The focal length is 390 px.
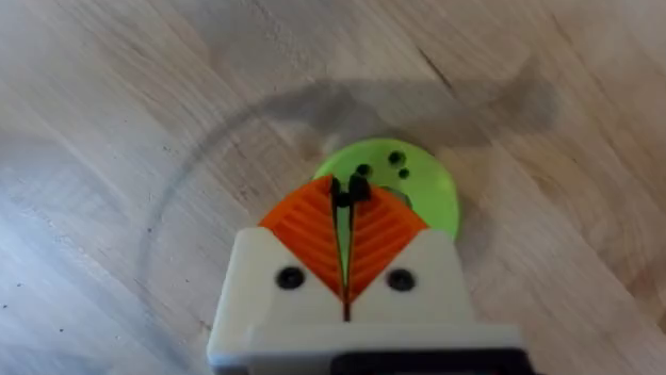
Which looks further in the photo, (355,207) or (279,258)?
(355,207)

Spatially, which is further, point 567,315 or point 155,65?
point 567,315

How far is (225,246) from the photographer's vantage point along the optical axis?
0.249 m

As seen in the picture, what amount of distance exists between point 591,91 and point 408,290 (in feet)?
0.646

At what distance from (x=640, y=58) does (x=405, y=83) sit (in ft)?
0.491

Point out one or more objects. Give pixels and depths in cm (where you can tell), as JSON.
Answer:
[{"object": "tiny black screw", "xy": [348, 189]}, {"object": "flat lime green plastic disc", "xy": [423, 191], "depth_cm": 23.9}]

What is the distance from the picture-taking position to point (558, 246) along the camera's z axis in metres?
0.258

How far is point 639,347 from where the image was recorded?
0.272 m

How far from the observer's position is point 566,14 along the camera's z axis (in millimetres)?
236

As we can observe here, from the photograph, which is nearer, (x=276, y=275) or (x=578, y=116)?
(x=276, y=275)

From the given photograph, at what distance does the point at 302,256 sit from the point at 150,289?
14.4 cm

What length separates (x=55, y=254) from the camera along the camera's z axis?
246 millimetres

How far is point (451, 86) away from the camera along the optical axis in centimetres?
24.0

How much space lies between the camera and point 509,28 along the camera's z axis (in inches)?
9.28

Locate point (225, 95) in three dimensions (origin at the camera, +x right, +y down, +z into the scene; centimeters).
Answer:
(-6.5, -5.6, 23.5)

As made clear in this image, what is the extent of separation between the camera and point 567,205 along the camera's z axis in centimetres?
25.4

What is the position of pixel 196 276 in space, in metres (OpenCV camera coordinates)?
(-0.088, 0.057, 0.252)

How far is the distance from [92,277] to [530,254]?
284mm
